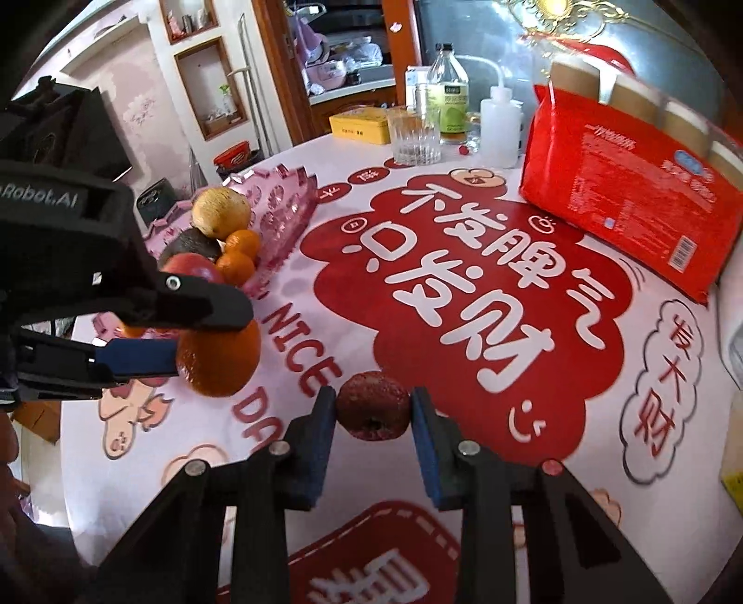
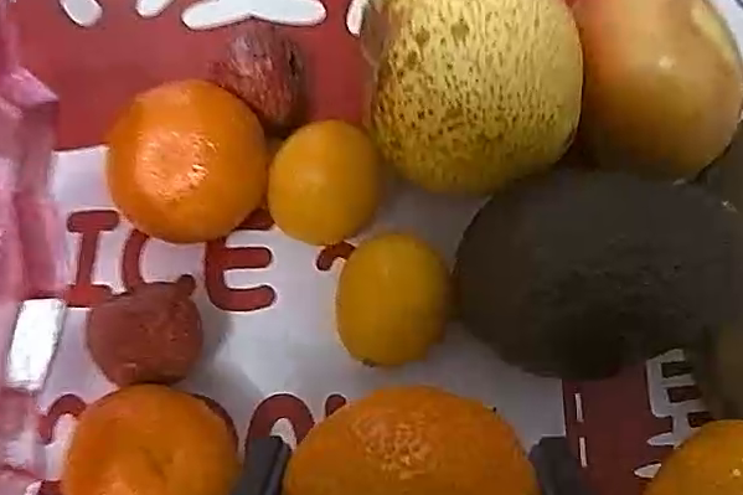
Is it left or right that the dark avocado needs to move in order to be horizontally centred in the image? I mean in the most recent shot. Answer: Left
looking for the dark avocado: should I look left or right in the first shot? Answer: Left
